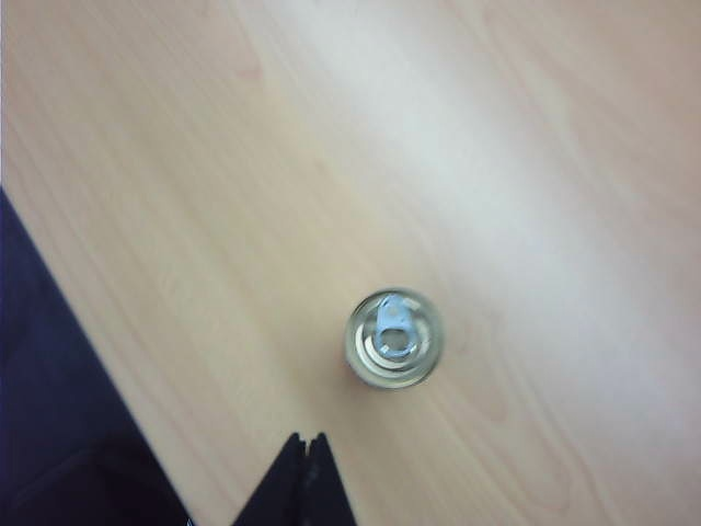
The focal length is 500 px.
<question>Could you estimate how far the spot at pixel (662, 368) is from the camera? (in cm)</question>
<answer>The spot at pixel (662, 368) sits about 35.0 centimetres away.</answer>
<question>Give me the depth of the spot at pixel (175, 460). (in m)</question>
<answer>It's 0.314 metres away.</answer>
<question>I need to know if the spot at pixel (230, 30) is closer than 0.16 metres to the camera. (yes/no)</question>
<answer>No.</answer>
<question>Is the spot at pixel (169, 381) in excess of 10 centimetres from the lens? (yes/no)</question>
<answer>Yes.</answer>
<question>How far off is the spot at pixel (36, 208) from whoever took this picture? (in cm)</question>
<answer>The spot at pixel (36, 208) sits about 34.7 centimetres away.</answer>
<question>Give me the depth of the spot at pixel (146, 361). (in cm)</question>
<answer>I'd say 32.8 centimetres.</answer>
